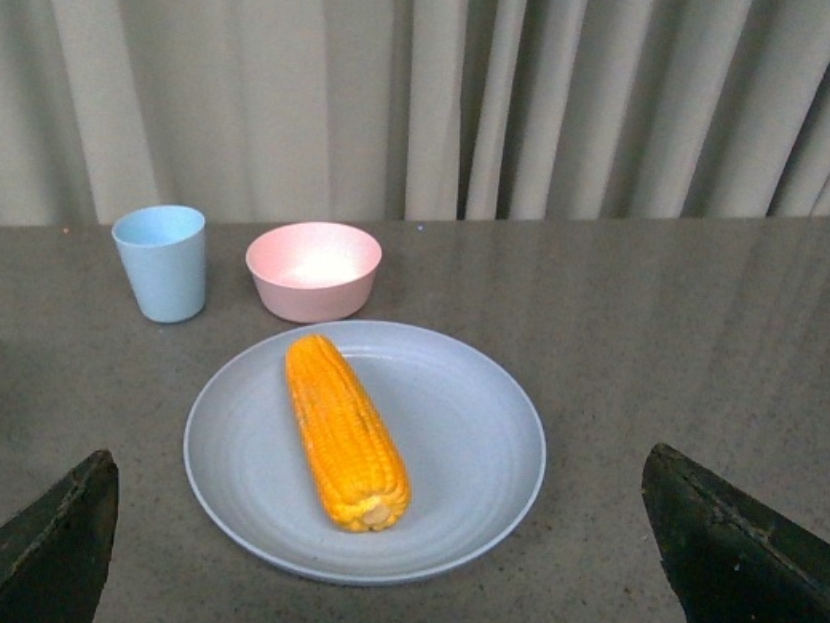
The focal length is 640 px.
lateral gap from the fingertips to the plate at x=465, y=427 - Right by 8.7 centimeters
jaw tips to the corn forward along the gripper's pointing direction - 19.2 centimeters
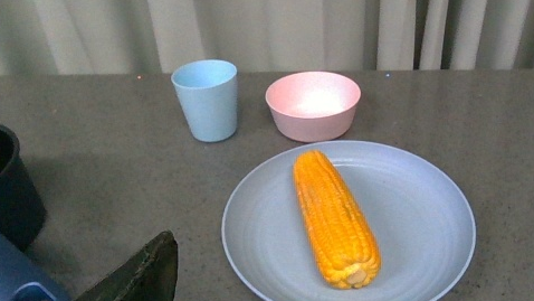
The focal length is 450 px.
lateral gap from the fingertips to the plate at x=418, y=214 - Right by 8.4 centimeters
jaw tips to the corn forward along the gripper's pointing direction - 19.3 centimeters
